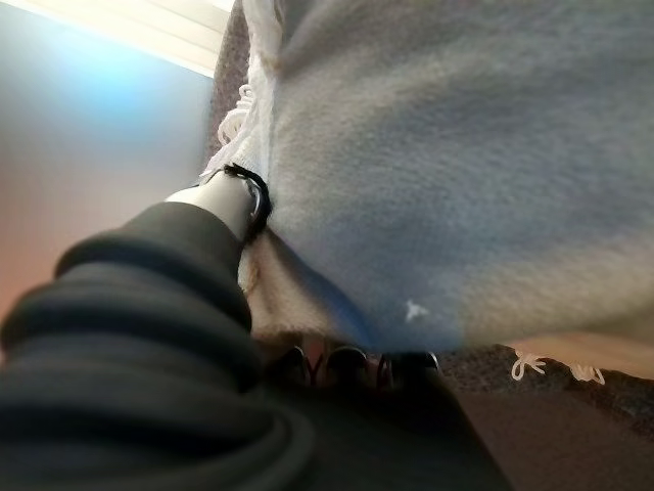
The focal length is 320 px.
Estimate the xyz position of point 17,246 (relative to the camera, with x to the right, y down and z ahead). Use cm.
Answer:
(-56.7, 4.8, 65.4)

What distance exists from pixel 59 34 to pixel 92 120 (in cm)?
15.4

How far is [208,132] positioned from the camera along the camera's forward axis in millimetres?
742

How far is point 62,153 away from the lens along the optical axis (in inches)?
25.60

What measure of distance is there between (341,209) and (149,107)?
2.412 feet

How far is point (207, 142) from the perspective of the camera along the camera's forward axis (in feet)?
2.447

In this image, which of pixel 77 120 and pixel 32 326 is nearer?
pixel 32 326

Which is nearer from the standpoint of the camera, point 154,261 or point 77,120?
point 154,261

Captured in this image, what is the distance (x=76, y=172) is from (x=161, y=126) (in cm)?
19.3

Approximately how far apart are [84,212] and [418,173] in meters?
0.784

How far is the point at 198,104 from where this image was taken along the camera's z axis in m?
0.722

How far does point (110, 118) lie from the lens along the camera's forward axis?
66.8cm

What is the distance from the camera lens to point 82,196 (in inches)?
26.72

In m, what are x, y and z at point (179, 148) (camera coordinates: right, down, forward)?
(-0.276, -0.166, 0.727)

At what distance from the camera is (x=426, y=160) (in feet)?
0.221

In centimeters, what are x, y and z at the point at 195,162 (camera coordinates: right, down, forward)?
(-24.7, -14.0, 74.6)

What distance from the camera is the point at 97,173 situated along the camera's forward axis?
680 mm

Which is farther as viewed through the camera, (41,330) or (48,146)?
(48,146)

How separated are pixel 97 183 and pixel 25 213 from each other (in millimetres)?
139

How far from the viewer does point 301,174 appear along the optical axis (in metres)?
0.086

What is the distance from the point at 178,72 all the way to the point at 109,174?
26.2 centimetres
